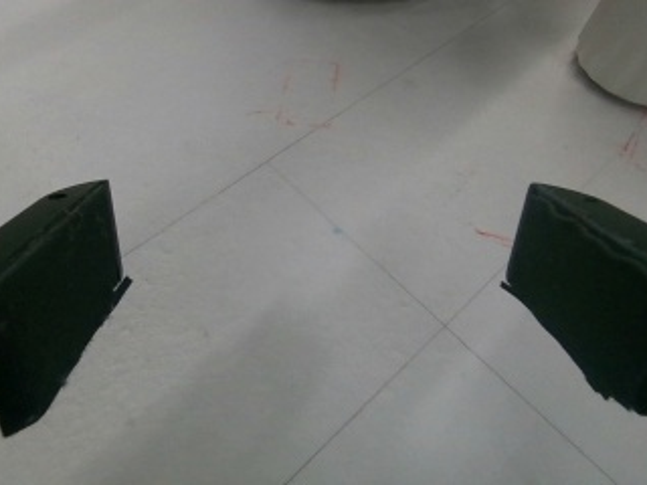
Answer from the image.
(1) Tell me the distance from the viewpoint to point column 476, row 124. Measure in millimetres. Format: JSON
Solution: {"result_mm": 197}
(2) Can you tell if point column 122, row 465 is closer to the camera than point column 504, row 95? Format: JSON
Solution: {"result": true}
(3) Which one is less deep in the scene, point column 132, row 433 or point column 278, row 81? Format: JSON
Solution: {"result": "point column 132, row 433"}
